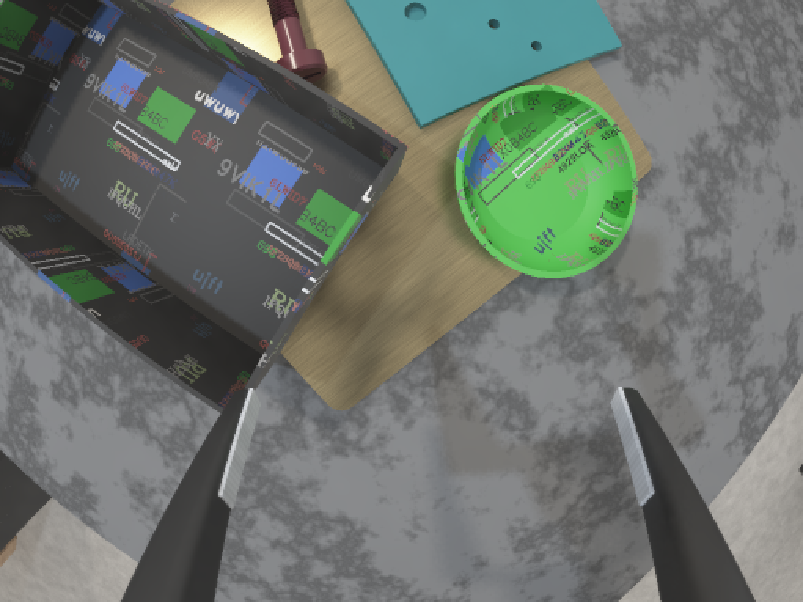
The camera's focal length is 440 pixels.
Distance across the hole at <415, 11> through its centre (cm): 1.3
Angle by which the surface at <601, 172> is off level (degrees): 44
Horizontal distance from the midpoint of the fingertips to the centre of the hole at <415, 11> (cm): 17.9
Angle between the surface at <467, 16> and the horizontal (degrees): 0
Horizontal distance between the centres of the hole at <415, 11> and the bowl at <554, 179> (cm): 13.0
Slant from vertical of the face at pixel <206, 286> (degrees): 90
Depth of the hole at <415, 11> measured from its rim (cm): 0.7
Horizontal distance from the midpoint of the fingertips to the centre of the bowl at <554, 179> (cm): 11.0
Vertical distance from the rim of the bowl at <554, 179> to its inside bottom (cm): 2.7
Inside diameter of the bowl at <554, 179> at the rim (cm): 10.4
